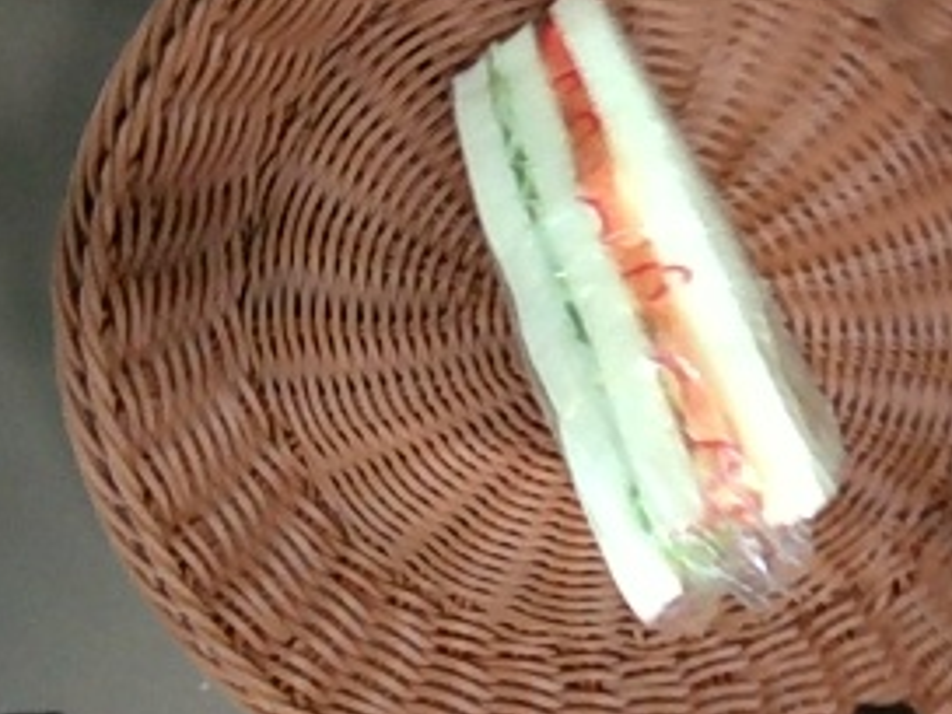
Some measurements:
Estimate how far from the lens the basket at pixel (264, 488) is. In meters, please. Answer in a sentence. From the viewpoint of this photo, the basket at pixel (264, 488) is 0.399 meters away.
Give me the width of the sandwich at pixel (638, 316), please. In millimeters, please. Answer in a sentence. The span of the sandwich at pixel (638, 316) from edge to edge is 54 millimeters.
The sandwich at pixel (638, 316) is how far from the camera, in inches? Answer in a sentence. In this image, the depth of the sandwich at pixel (638, 316) is roughly 11.7 inches.
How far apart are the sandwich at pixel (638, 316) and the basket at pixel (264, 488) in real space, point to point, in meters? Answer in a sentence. The sandwich at pixel (638, 316) and the basket at pixel (264, 488) are 0.163 meters apart.
